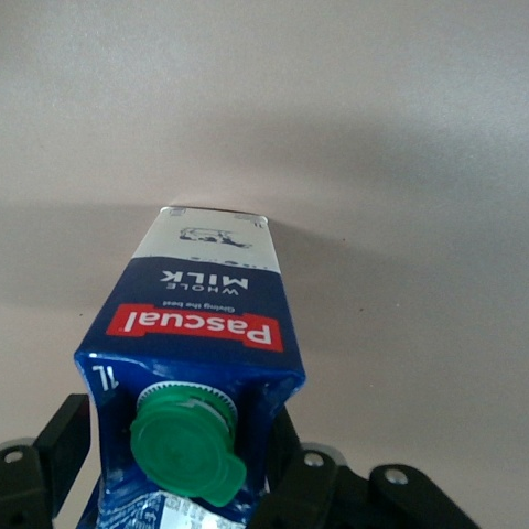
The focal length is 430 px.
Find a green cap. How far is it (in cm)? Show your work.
Pixel: (182, 429)
Edges: (177, 493), (205, 385)
Apparent size = sqrt((205 - 177)^2 + (493 - 385)^2) = 112 px
Real size ≈ 3.3 cm
Distance from the camera = focal length * real size / apparent size = 430 * 3.3 / 112 = 12.7 cm
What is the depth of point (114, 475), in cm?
13.4
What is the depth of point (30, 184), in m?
0.298
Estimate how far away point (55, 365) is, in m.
0.355
